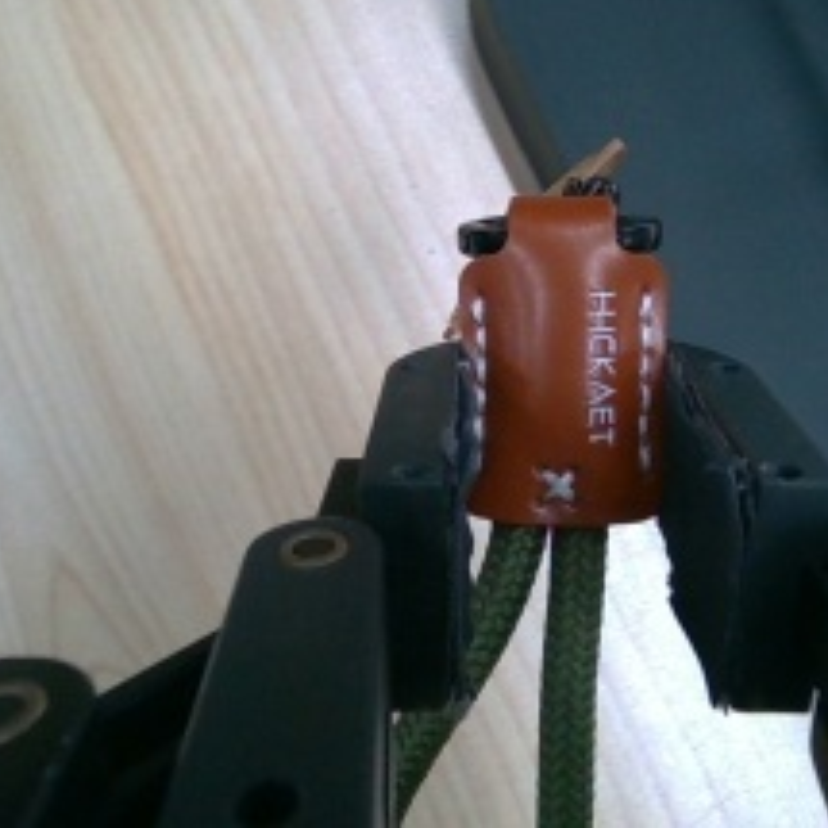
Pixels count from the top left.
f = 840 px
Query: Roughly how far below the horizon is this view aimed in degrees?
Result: Approximately 84 deg.
